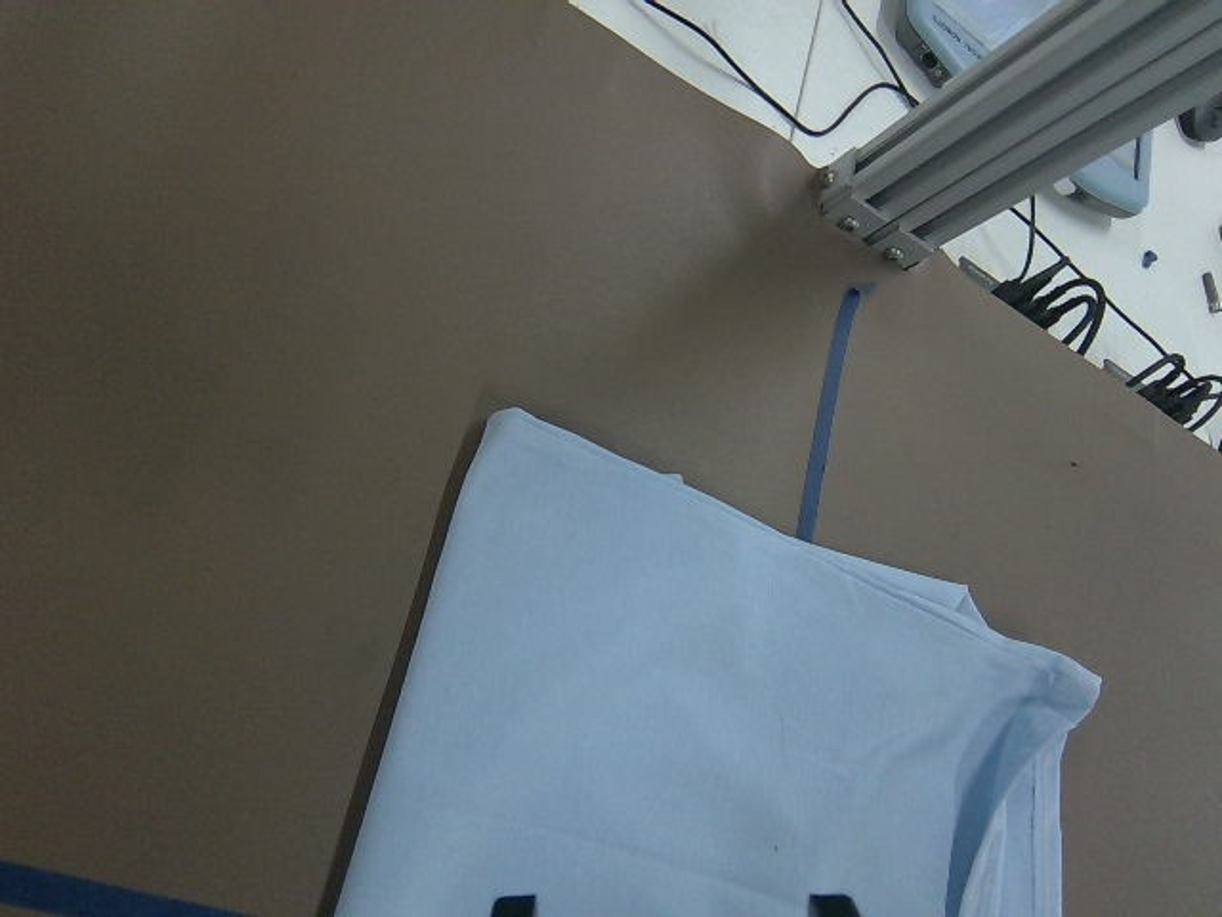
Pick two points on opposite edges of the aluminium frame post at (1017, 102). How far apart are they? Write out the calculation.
Actual span: about 6.5 cm
Edge pixels: (991, 55), (1061, 178)
Apparent span = sqrt((1061 - 991)^2 + (178 - 55)^2) = 142 px
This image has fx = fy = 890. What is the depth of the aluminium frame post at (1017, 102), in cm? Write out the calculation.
Depth = focal length * actual span / apparent span = 890 * 6.5 / 142 = 40.7 cm
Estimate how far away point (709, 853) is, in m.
0.350
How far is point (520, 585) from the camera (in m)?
0.339
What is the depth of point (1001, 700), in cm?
45.3
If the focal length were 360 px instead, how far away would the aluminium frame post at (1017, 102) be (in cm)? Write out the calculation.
Depth = focal length * actual span / apparent span = 360 * 6.5 / 142 = 16.5 cm
